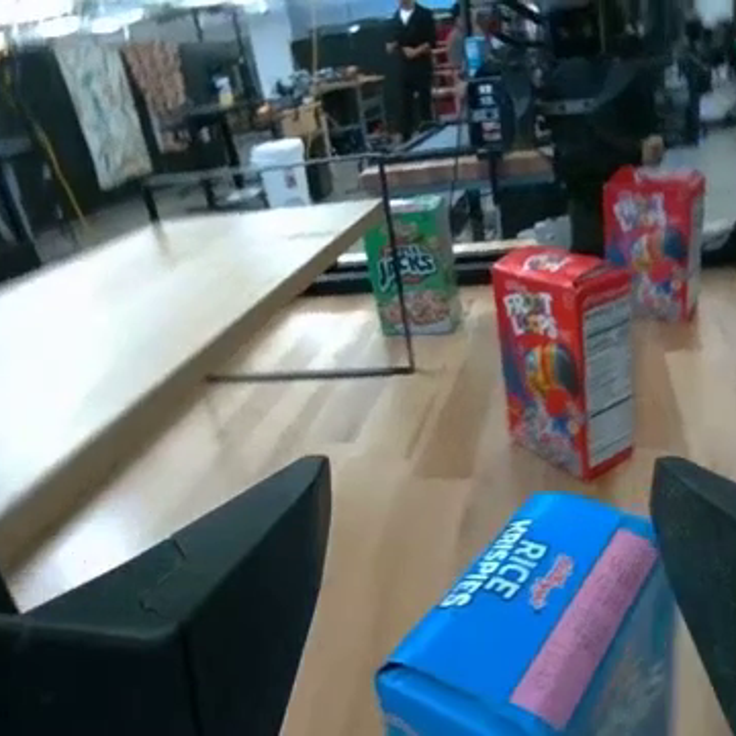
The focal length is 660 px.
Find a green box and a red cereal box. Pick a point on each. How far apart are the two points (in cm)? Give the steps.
Green box: pixel (420, 213), depth ≈ 58.2 cm
Red cereal box: pixel (651, 195), depth ≈ 54.9 cm
Gap across the image ≈ 19.3 cm
Depth gap = 58.2 - 54.9 = 3.3 cm
Straight-line distance = √(gap across the image² + depth gap²) = √(19.3² + 3.3²) = 19.6 cm
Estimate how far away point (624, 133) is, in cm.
49.1
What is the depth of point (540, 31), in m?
0.541
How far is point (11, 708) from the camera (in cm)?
3.8
